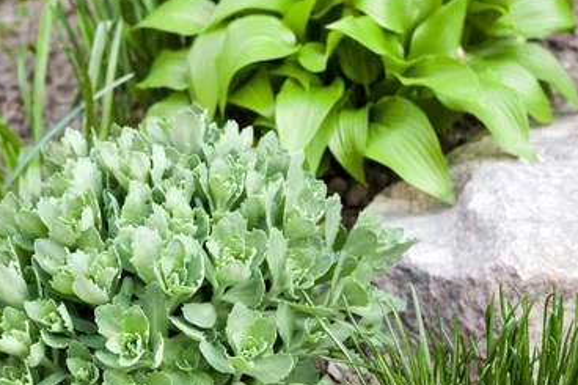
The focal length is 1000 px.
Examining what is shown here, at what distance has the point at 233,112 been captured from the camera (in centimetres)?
305

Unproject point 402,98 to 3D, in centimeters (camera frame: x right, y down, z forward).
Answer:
(32, -26, 279)

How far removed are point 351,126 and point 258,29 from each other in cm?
37

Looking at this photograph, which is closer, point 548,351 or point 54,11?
point 548,351

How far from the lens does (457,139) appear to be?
3.00 meters

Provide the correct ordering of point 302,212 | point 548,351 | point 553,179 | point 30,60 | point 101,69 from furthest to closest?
point 30,60, point 101,69, point 553,179, point 302,212, point 548,351

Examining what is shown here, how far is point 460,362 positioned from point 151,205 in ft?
2.30

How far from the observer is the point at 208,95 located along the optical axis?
112 inches

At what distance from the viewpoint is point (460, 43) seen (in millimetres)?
3055

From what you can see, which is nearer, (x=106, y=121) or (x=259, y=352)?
(x=259, y=352)

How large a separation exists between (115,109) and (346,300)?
1523 mm

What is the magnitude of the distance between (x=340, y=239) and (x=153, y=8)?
130cm

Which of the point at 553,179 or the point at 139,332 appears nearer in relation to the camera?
the point at 139,332

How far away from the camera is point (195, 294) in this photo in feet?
6.60

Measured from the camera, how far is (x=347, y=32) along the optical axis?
8.57 feet

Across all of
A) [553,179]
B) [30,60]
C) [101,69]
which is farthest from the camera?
[30,60]

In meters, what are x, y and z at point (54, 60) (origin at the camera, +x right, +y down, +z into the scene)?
(-0.91, -0.51, 3.96)

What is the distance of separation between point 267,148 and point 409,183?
58cm

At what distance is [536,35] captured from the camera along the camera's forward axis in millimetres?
3062

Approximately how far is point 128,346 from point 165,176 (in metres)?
0.45

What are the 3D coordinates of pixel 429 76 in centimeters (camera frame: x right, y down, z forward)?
(38, -32, 273)

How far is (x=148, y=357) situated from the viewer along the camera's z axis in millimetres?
1870

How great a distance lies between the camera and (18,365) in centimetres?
199
